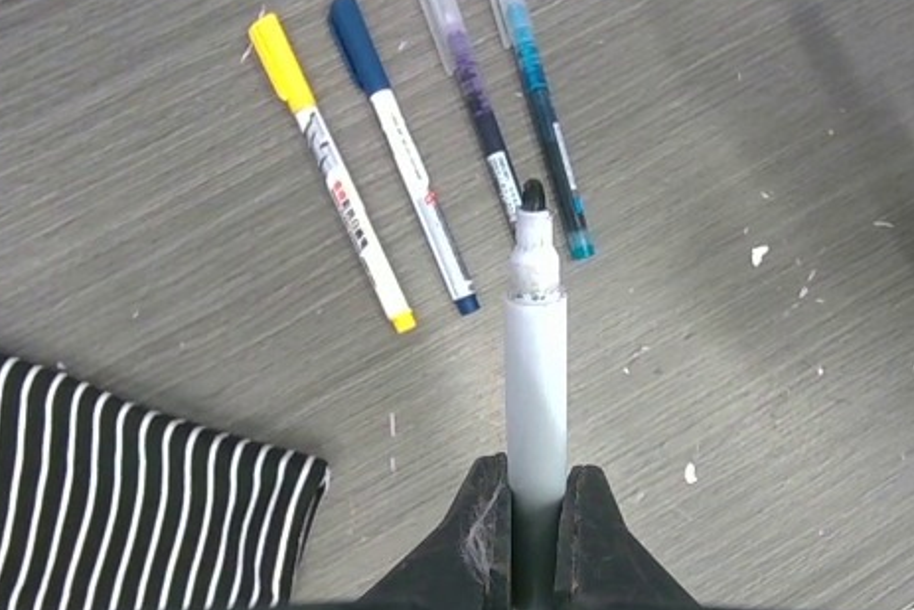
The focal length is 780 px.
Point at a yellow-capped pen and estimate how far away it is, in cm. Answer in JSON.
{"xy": [269, 36], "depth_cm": 31.2}
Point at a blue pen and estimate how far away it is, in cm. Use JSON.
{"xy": [348, 26], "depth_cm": 31.8}
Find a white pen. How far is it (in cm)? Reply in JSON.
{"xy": [535, 431], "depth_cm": 11.5}
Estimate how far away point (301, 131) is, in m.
0.326
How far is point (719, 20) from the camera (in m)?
0.350
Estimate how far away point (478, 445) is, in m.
0.345
